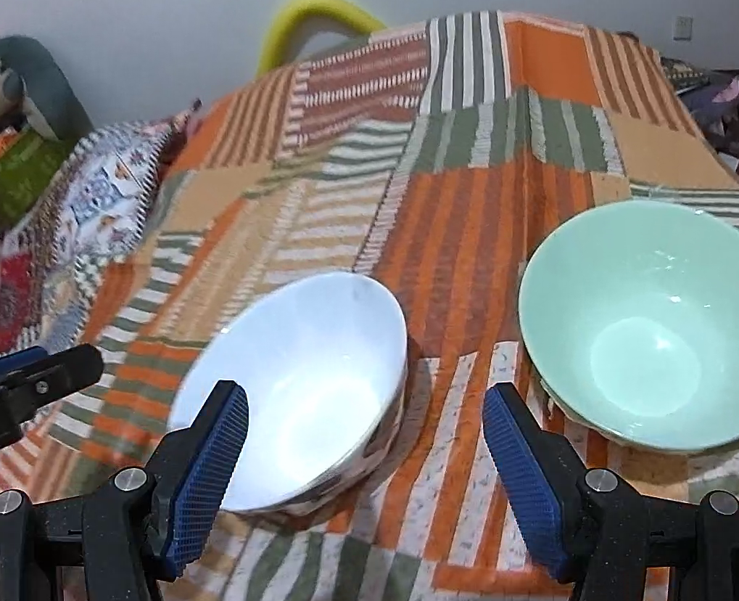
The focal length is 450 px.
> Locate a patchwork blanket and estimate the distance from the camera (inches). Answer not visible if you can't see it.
x=448, y=526, 7.0 inches
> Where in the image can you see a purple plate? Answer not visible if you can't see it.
not visible
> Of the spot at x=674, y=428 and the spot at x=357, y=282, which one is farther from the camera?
spot at x=357, y=282
